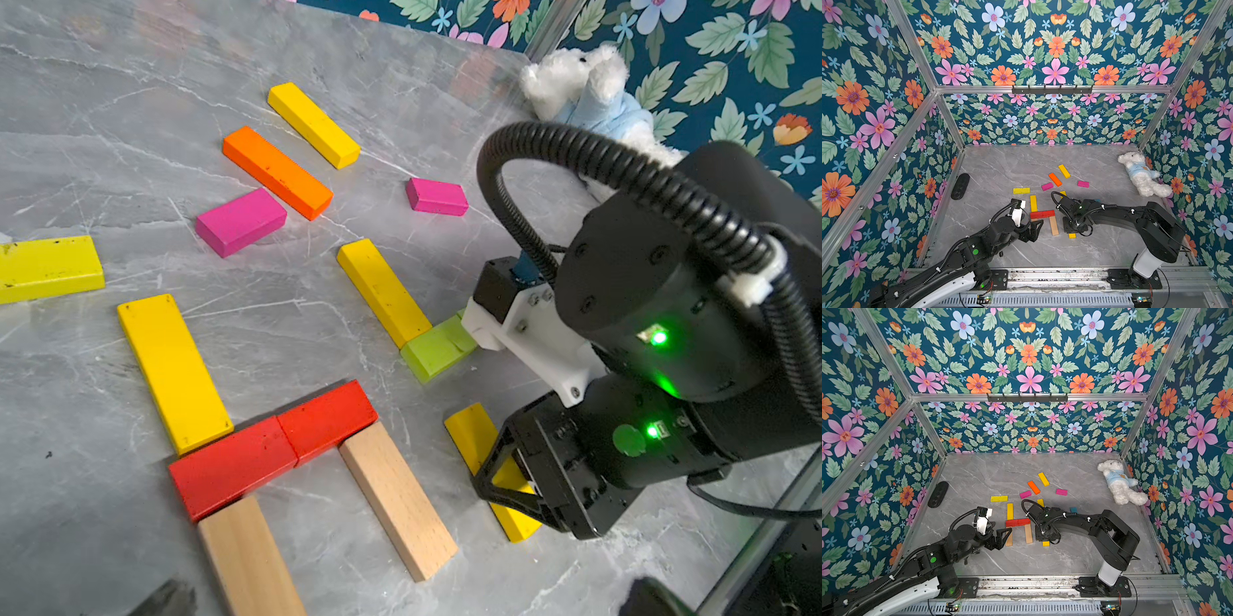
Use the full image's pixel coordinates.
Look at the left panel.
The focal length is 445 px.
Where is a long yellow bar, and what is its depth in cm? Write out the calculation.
Pixel: (173, 372)
Opposite edges: (143, 299), (207, 443)
Size in the image = √((207 - 143)² + (443 - 299)²) = 158 px
Actual size ≈ 9.1 cm
Distance from the camera = focal length × actual size / size in the image = 445 × 9.1 / 158 = 25.6 cm
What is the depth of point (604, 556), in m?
0.34
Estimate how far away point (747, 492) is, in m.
0.45
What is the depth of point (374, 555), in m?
0.26
